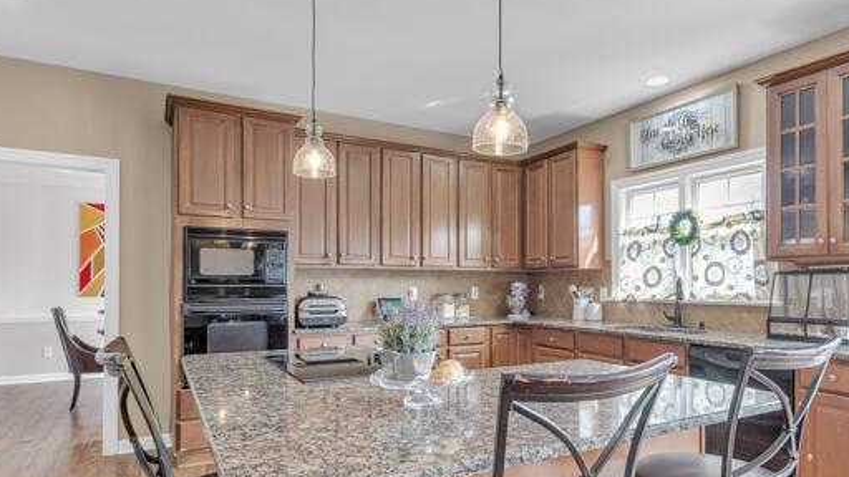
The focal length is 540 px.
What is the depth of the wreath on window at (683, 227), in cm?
407.8
